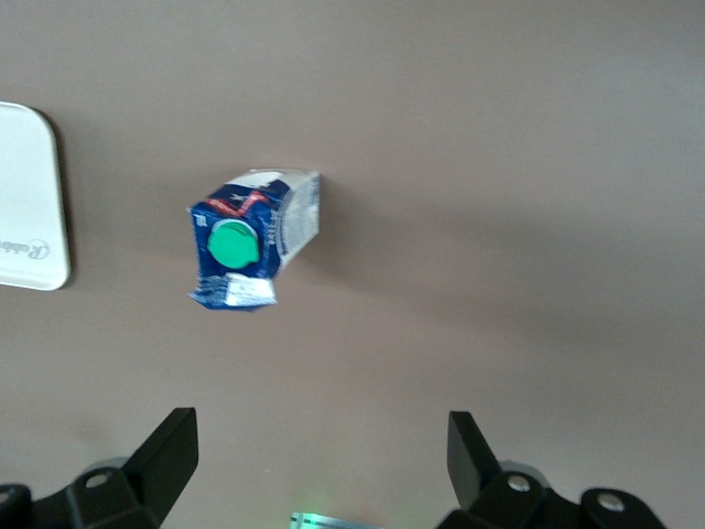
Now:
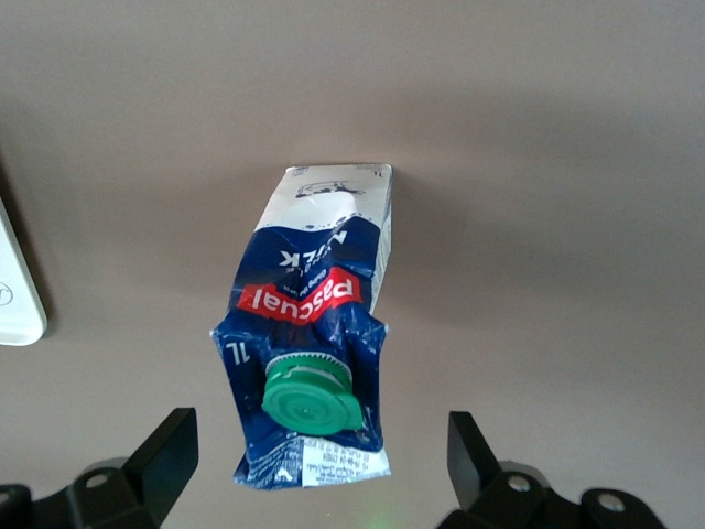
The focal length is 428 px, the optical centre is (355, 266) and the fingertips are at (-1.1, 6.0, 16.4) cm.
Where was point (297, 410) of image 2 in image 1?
[226, 250]
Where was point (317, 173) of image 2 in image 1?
[267, 169]
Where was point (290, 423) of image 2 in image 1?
[222, 260]
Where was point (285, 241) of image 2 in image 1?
[237, 190]
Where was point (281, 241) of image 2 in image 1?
[234, 190]
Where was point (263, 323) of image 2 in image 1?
[216, 211]
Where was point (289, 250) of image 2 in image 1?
[238, 193]
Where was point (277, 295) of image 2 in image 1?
[226, 205]
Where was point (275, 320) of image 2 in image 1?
[223, 212]
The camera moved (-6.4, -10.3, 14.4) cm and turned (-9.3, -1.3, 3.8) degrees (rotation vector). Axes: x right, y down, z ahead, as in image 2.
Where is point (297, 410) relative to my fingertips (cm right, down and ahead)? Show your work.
Match in image 1: (226, 250)
Lens distortion: small
Corrected for the turn = (226, 250) rotated by (9.3, 1.3, -3.8) degrees = (231, 188)
Parallax in y = 188 − 410 = -222 px
Pixels from centre = 188 − 266 = -78 px
Depth = (focal length × move down − pixels from centre × move ahead) ÷ parallax = (428 × (-10.3) − (-78) × 14.4) ÷ (-222) = (-4408.4 − (-1123.2)) ÷ (-222) = -3285.2 ÷ (-222) = 14.8 cm
Right of the camera = (x − centre x) × depth ÷ focal length = (297 − 355) × 14.8 ÷ 428 = -2.0 cm
Down from the camera = (y − centre y) × depth ÷ focal length = (410 − 266) × 14.8 ÷ 428 = 5.0 cm
Offset = (right, down, depth) − fingertips = (-2.0, 5.0, 14.8) − (-1.1, 6.0, 16.4) = (-0.9, -1.0, -1.6) cm
Between the fingers? maybe
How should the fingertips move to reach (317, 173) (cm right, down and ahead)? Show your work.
Match in image 1: (267, 169)
Lens distortion: small
Corrected for the turn = (267, 169) rotated by (9.3, 1.3, -3.8) degrees = (264, 99)
Parallax in y = 99 − 173 = -74 px
Pixels from centre = 99 − 266 = -167 px
Depth = (focal length × move down − pixels from centre × move ahead) ÷ parallax = (428 × (-10.3) − (-167) × 14.4) ÷ (-74) = (-4408.4 − (-2404.8)) ÷ (-74) = -2003.6 ÷ (-74) = 27.1 cm
Right of the camera = (x − centre x) × depth ÷ focal length = (317 − 355) × 27.1 ÷ 428 = -2.4 cm
Down from the camera = (y − centre y) × depth ÷ focal length = (173 − 266) × 27.1 ÷ 428 = -5.9 cm
Offset = (right, down, depth) − fingertips = (-2.4, -5.9, 27.1) − (-1.1, 6.0, 16.4) = (-1.3, -11.9, 10.7) cm
Between the fingers? no
